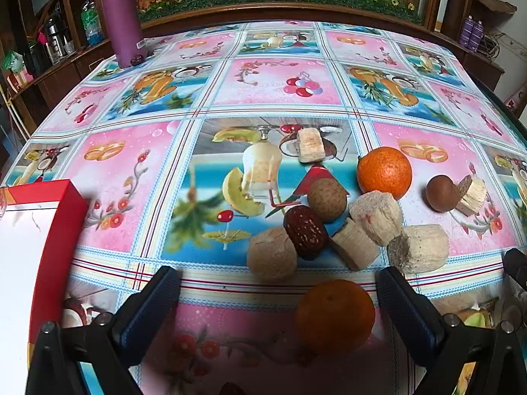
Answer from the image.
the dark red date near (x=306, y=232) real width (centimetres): 1.7
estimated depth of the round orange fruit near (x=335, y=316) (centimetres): 7.8
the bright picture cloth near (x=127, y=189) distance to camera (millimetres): 144
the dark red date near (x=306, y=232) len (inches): 1.0
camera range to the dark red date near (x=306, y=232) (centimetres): 11.0
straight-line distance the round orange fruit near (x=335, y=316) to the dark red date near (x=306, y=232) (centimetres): 4.3
